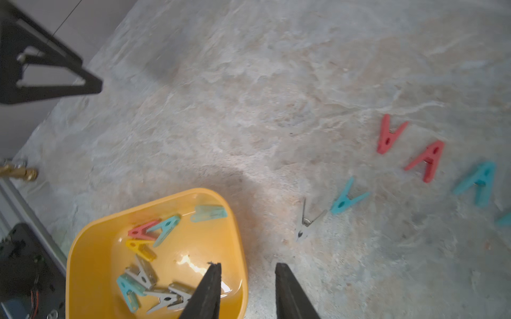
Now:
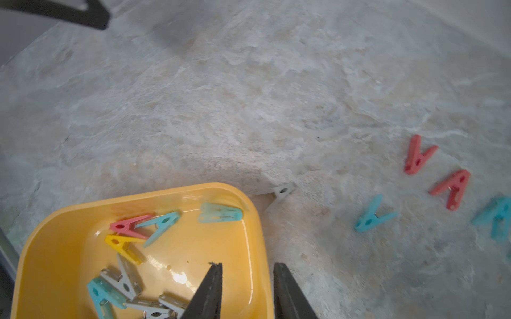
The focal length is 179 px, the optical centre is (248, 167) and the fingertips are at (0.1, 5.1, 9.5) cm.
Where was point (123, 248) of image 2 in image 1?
[139, 249]
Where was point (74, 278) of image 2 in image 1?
[107, 275]
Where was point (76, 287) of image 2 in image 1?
[109, 282]
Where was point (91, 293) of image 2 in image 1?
[120, 286]
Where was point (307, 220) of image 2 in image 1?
[286, 210]
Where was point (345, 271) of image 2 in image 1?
[324, 252]
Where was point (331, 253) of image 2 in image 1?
[310, 237]
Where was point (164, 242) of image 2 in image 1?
[169, 241]
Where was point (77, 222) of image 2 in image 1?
[104, 232]
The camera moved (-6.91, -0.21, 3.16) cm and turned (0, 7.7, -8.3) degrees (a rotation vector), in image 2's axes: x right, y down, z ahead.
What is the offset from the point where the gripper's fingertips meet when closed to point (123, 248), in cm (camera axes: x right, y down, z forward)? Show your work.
In image 1: (139, 249)
Lens distortion: small
Corrected for the turn = (139, 249) rotated by (0, -7.7, 8.3) degrees = (90, 237)
Parallax in x = 90 - 123 = -33 px
Pixels from centre = 90 - 248 = -158 px
Depth = (focal length * move right - pixels from centre * move ahead) / parallax = (179 * (-6.91) - (-158) * 3.16) / (-33) = (-1236.89 - (-499.28)) / (-33) = -737.61 / (-33) = 22.4 cm
Right of the camera: about -15.7 cm
Down from the camera: about 9.5 cm
From the fingertips = (right, down, depth) - fingertips = (-15.7, 9.5, 22.4) - (0.1, 5.1, 9.5) = (-15.8, 4.4, 12.9) cm
If I closed now, would that point be between the fingertips? no
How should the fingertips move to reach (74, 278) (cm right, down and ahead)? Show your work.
In image 1: (107, 275)
Lens distortion: small
Corrected for the turn = (107, 275) rotated by (0, -7.7, 8.3) degrees = (46, 263)
Parallax in x = 46 - 74 = -28 px
Pixels from centre = 46 - 248 = -202 px
Depth = (focal length * move right - pixels from centre * move ahead) / parallax = (179 * (-6.91) - (-202) * 3.16) / (-28) = (-1236.89 - (-638.32)) / (-28) = -598.57 / (-28) = 21.4 cm
Right of the camera: about -20.9 cm
Down from the camera: about 12.4 cm
From the fingertips = (right, down, depth) - fingertips = (-20.9, 12.4, 21.4) - (0.1, 5.1, 9.5) = (-21.0, 7.3, 11.9) cm
If I closed now, would that point be between the fingertips? no
